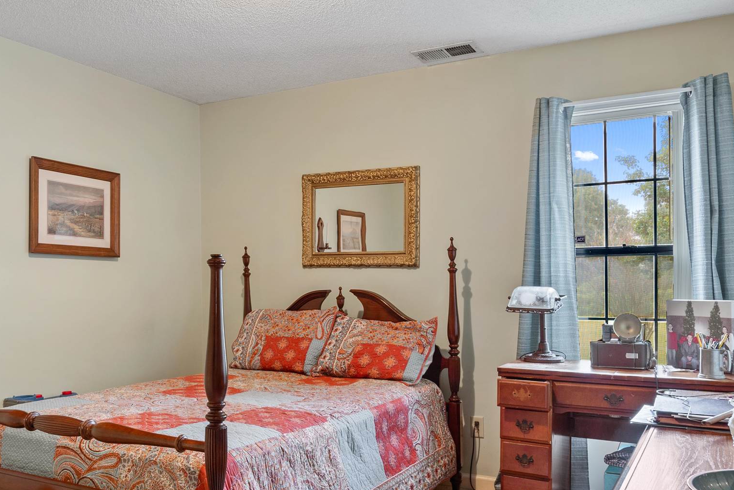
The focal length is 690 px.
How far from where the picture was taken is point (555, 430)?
3.35m

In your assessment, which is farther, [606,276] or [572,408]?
[606,276]

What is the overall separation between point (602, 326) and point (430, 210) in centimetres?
119

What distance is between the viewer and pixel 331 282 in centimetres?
452

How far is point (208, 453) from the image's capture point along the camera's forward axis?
209cm

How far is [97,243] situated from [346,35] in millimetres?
1890

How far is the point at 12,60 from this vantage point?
3.65 metres

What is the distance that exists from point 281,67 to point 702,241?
98.6 inches

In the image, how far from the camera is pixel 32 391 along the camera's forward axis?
362cm

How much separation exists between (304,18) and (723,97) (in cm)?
205

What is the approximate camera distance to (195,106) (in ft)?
16.4

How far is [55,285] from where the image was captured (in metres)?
3.81

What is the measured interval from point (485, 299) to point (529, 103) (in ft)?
3.75

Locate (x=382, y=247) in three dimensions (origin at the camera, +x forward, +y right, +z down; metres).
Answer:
(4.38, 0.09, 0.02)

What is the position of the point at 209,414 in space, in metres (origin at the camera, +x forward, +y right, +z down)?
(2.05, -0.47, 0.51)

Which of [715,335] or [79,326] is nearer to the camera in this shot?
[715,335]

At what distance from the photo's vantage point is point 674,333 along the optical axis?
10.7 feet

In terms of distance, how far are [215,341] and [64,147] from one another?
2322 millimetres

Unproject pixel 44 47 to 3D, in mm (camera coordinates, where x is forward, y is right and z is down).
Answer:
(3766, -1777, -1080)

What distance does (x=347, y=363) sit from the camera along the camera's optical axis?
393cm

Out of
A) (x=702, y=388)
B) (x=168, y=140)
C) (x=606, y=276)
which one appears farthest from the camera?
(x=168, y=140)

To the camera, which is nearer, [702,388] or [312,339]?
[702,388]

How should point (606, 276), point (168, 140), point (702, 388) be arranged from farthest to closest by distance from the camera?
point (168, 140)
point (606, 276)
point (702, 388)
